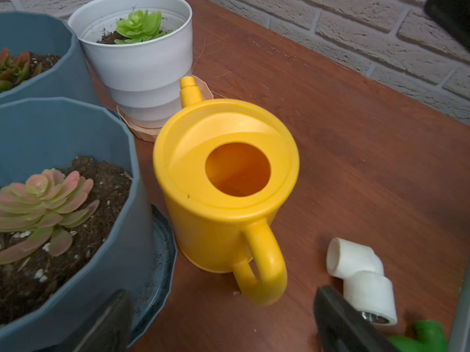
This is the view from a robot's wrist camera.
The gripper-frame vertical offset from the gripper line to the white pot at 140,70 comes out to 3 inches up.
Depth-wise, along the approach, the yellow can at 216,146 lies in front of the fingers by 3 inches.
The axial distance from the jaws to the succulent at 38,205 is 2 inches.
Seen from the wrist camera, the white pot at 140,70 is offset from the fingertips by 3 inches to the left.
